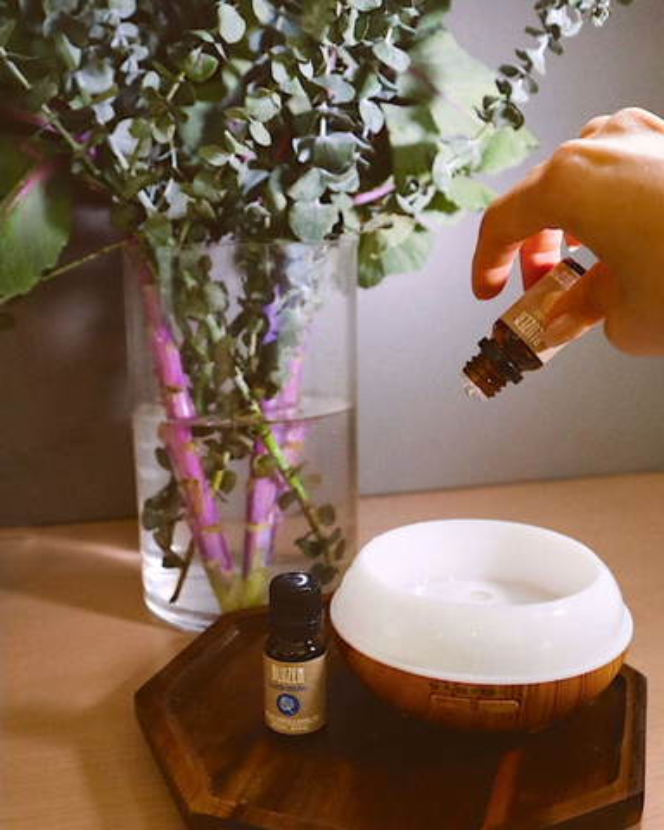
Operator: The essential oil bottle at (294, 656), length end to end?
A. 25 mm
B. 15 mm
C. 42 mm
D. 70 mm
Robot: D. 70 mm
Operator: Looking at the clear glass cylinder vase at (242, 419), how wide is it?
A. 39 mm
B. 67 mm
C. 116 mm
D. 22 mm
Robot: C. 116 mm
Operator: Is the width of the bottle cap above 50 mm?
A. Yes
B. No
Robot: B. No
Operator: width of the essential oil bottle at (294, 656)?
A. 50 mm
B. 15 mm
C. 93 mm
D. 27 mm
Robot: D. 27 mm
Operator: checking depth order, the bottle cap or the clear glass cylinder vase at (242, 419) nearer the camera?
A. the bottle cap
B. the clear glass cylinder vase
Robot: A. the bottle cap
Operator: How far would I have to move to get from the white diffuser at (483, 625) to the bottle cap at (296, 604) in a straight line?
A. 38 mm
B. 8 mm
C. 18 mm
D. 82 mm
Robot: D. 82 mm
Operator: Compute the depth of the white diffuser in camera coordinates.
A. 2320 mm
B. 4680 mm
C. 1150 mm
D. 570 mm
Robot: D. 570 mm
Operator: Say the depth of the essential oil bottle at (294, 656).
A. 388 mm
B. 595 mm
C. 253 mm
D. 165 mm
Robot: B. 595 mm
